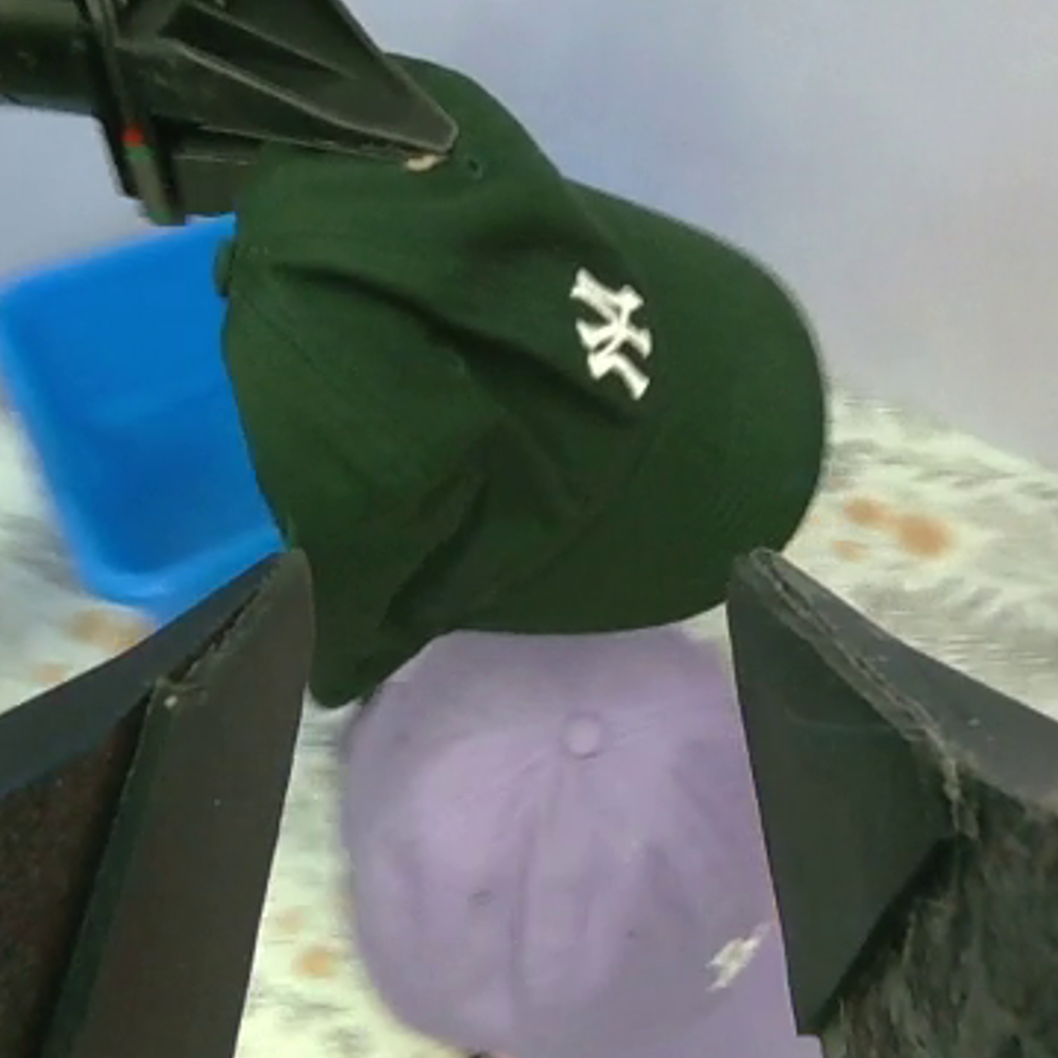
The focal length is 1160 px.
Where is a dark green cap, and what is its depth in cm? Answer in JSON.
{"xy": [530, 401], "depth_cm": 29.7}
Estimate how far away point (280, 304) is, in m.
0.256
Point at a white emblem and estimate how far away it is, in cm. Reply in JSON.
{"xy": [615, 342], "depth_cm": 32.0}
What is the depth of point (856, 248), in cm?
81.9
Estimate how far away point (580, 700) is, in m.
0.429
